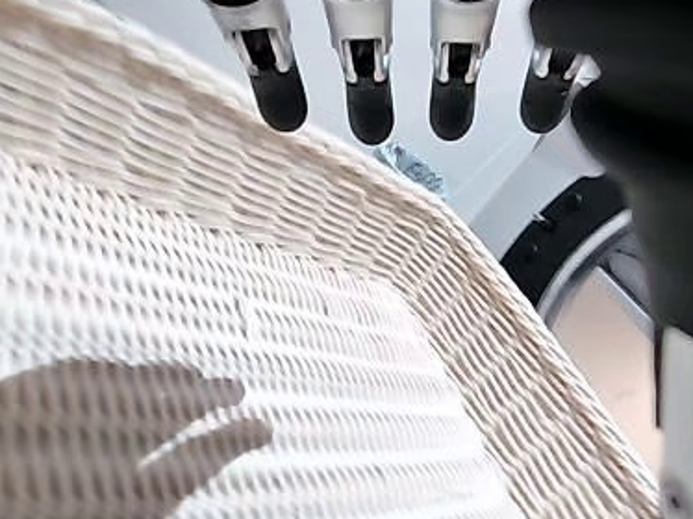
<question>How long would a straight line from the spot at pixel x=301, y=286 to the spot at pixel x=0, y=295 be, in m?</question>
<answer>Estimated: 0.144 metres.</answer>
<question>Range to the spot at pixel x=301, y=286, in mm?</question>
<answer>It's roughly 308 millimetres from the lens.</answer>
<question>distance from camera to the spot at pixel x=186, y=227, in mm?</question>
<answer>I'd say 283 millimetres.</answer>
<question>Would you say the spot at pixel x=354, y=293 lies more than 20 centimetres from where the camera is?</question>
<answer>yes</answer>
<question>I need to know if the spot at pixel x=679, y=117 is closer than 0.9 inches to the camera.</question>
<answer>no</answer>
